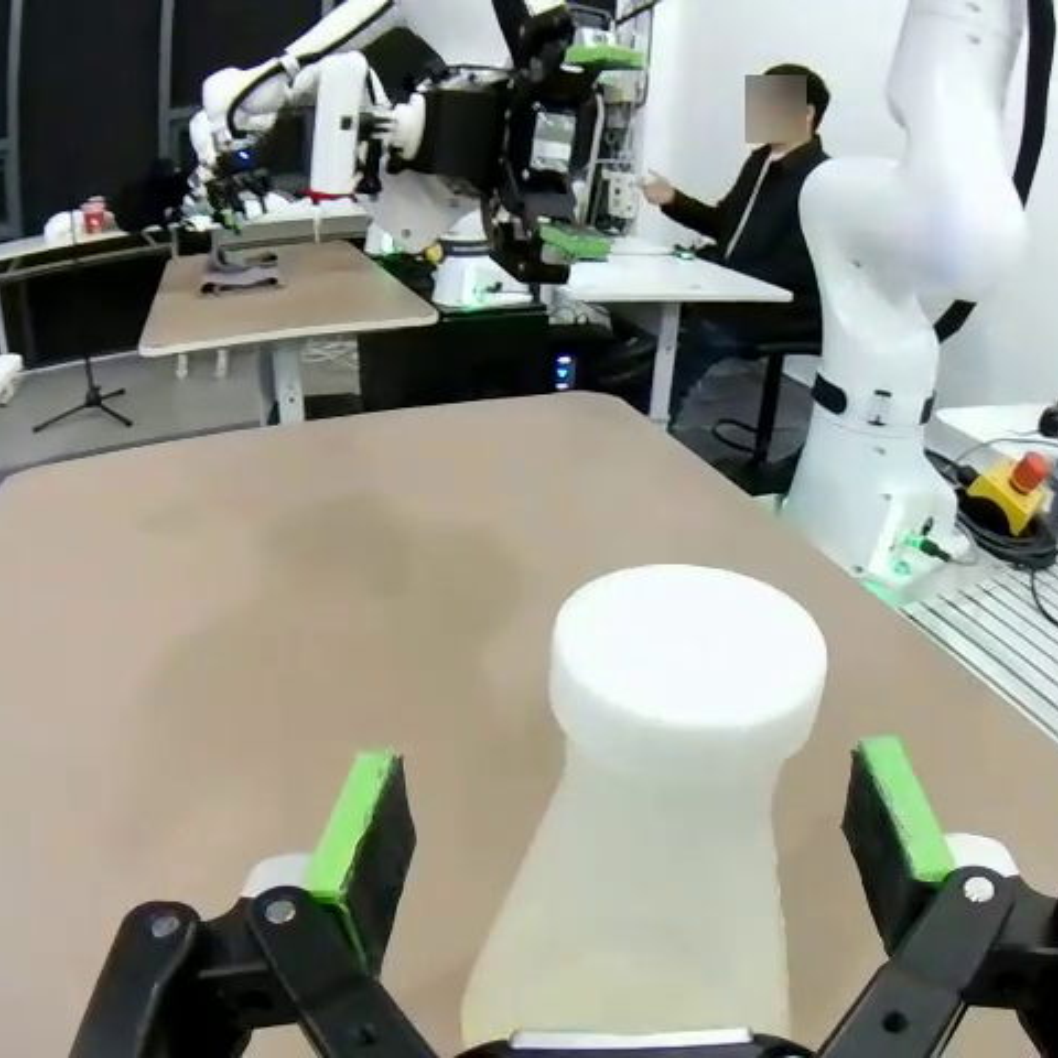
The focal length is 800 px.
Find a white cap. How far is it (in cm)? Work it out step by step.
Pixel: (686, 666)
Edges: (551, 661), (822, 682)
Size in pixels = √((822 - 551)² + (682 - 661)²) = 272 px
True size ≈ 4.8 cm
Depth = focal length · true size / size in pixels = 800 · 4.8 / 272 = 14.1 cm
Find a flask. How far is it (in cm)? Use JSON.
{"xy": [638, 924], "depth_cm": 14.7}
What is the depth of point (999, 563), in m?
0.815
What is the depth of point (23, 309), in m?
3.203
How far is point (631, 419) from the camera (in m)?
0.723
